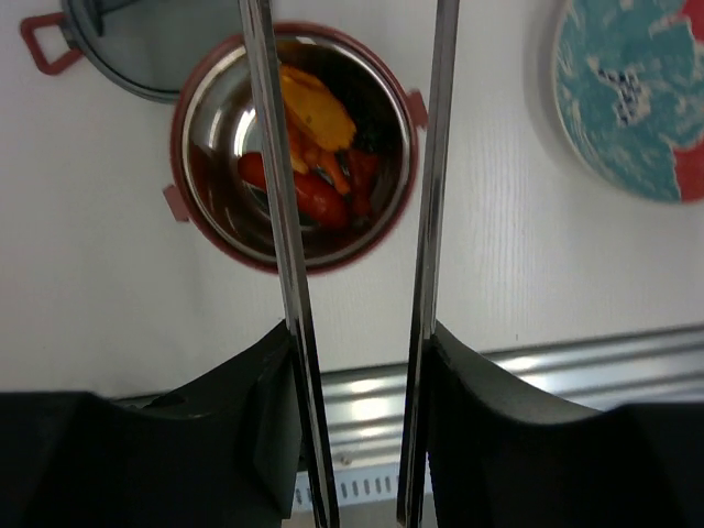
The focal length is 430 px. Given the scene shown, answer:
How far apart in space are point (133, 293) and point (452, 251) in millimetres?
270

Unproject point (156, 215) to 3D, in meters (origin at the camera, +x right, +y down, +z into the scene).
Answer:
(-0.162, -0.040, 0.344)

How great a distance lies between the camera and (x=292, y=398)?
109 millimetres

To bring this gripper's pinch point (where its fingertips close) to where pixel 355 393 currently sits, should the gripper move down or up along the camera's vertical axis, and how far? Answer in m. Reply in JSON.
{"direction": "down", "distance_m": 0.097}

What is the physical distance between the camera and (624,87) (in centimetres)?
32.9

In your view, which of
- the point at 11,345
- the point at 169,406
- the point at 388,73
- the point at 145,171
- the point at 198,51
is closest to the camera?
the point at 169,406

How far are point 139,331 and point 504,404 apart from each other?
0.36m

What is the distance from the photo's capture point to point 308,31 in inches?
9.32

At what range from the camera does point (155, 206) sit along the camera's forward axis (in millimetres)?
342

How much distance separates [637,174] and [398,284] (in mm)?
209

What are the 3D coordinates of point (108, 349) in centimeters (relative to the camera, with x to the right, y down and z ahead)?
(-21.6, 7.3, 36.9)

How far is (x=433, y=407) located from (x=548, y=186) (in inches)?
11.94

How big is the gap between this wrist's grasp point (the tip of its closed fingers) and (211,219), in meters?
0.15

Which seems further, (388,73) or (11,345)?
(11,345)

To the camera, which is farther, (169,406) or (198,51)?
(198,51)

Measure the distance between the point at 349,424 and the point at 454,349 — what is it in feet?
1.03

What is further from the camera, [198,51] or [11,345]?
[11,345]

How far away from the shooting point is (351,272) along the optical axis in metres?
0.36

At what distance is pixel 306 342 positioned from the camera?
0.13 meters

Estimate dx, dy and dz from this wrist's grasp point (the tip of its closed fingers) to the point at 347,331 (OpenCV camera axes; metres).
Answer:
(-0.010, 0.039, 0.226)

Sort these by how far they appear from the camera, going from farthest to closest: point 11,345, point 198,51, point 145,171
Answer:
point 11,345 → point 145,171 → point 198,51

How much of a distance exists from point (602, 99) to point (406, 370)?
272mm

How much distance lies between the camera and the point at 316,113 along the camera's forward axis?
0.27 meters

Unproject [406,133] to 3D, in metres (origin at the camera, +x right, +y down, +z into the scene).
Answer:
(0.028, -0.076, 0.250)

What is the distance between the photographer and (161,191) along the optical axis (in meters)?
0.34

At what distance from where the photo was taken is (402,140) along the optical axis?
9.93 inches

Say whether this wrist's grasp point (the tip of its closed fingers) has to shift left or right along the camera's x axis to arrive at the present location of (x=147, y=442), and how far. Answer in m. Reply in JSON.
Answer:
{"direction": "left", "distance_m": 0.023}
